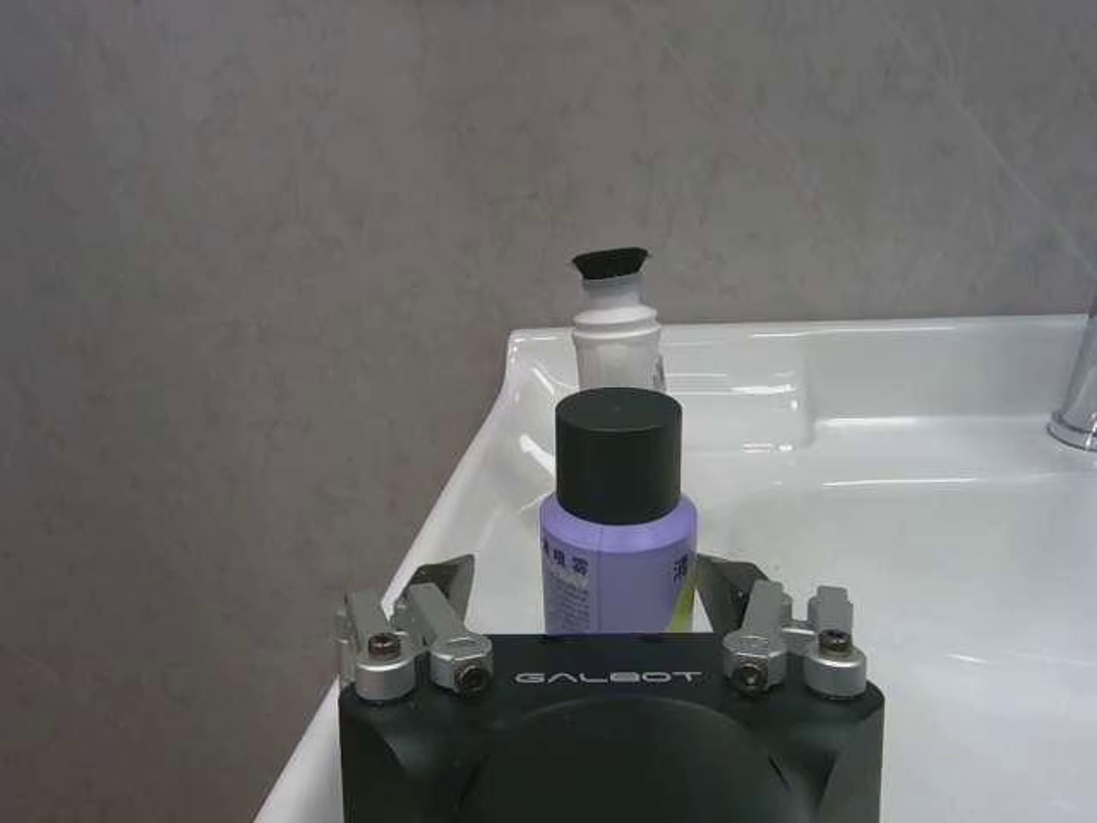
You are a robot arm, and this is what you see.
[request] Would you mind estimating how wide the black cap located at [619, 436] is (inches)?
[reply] 1.3 inches
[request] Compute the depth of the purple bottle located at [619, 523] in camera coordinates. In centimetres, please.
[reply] 17.3 centimetres
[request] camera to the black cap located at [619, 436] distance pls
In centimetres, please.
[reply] 17.0 centimetres
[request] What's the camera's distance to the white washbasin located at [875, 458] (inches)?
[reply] 17.3 inches
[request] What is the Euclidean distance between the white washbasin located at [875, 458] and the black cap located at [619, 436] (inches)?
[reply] 13.1 inches
